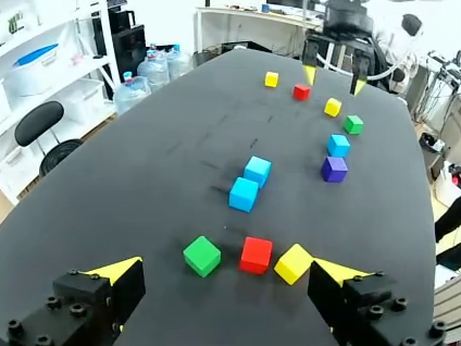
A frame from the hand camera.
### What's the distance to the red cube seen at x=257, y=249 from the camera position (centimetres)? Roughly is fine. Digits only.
24

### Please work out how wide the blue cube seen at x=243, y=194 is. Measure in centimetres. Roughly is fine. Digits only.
3

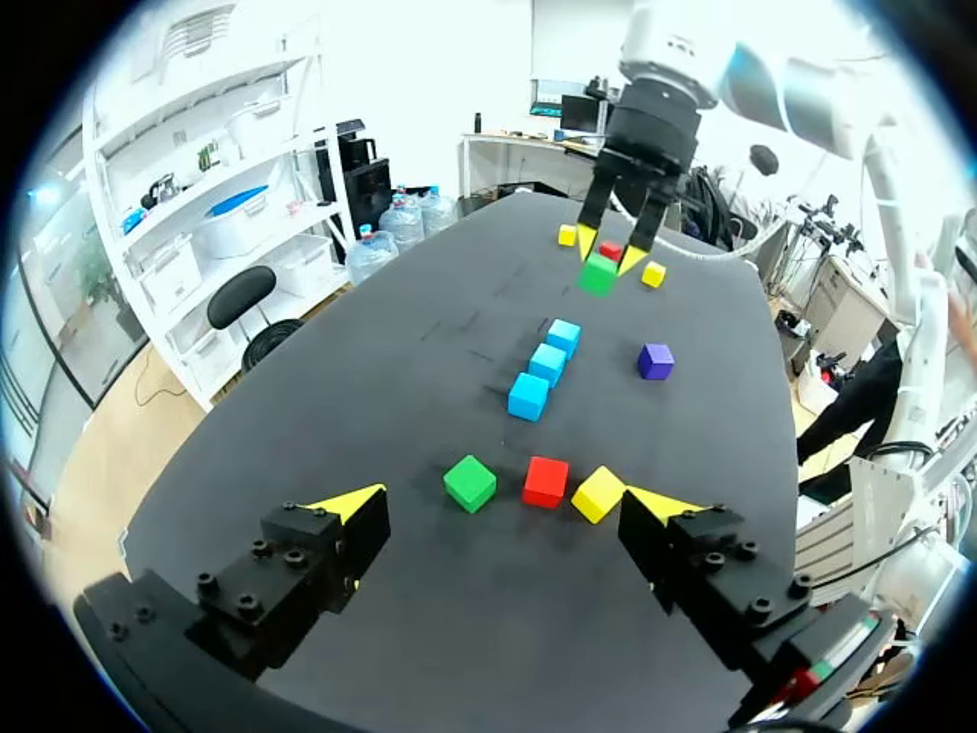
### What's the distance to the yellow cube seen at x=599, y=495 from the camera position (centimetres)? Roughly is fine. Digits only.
22

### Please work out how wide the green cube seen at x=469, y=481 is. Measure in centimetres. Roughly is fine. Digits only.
4

